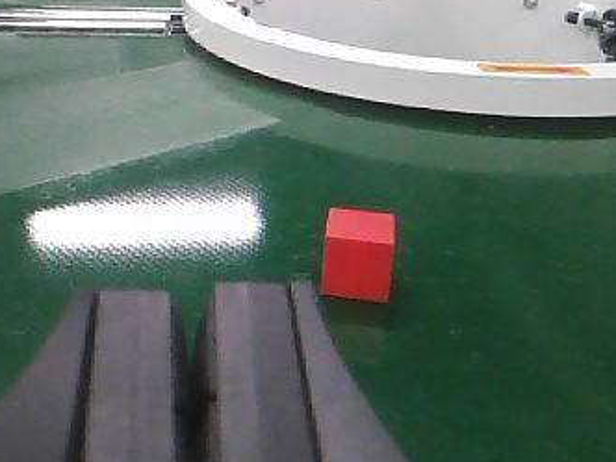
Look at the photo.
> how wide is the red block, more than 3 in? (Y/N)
N
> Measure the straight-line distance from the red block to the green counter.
4.5 in
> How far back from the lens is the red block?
18.4 in
